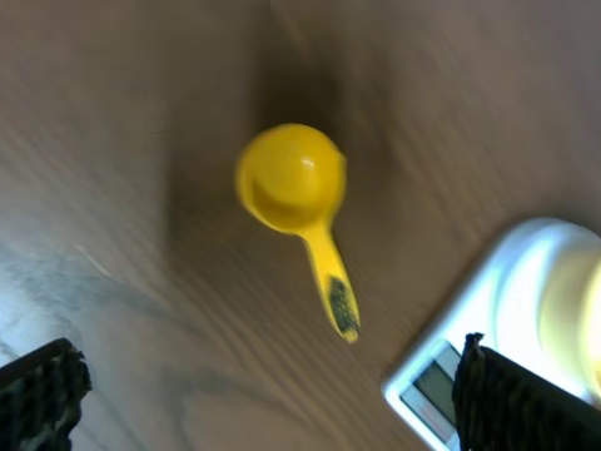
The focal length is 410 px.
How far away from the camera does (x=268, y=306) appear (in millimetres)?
271

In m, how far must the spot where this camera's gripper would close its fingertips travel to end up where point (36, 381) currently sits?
0.05

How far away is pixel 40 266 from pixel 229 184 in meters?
0.12

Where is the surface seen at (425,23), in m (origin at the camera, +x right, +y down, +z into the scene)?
(0.097, -0.158, 0.323)

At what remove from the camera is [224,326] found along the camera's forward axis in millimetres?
259

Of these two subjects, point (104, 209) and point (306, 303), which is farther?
point (306, 303)

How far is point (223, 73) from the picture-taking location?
0.26 metres

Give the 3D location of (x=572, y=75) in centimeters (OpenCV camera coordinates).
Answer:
(25.2, -13.9, 39.1)

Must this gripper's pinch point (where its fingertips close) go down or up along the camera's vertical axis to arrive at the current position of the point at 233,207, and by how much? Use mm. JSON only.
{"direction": "up", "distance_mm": 46}

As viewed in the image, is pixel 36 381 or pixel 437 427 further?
pixel 437 427

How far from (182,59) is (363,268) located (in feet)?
0.61

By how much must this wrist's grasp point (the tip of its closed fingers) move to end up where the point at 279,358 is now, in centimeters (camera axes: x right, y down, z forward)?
(-0.7, 5.6, 18.0)

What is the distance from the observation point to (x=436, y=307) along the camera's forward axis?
0.33m

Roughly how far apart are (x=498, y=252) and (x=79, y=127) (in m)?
0.31

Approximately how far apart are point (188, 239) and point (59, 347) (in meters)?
0.16

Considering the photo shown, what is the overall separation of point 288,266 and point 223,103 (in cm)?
11.5

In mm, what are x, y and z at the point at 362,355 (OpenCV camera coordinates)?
(45, 95, 300)

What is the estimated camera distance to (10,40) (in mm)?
211

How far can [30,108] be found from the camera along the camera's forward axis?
21.5 cm

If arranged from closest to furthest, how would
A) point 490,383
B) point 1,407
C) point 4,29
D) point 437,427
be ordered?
point 1,407 → point 490,383 → point 4,29 → point 437,427

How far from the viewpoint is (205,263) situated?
25.5 cm

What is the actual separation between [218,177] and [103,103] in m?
0.08

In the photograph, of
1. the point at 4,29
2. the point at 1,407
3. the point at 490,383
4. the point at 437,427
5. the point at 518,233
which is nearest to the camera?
the point at 1,407

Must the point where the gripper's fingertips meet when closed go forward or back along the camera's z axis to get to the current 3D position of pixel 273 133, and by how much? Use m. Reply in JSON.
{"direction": "forward", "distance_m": 0.151}

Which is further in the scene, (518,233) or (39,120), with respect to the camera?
(518,233)

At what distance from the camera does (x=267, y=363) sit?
10.67 inches

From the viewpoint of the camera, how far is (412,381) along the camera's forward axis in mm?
297
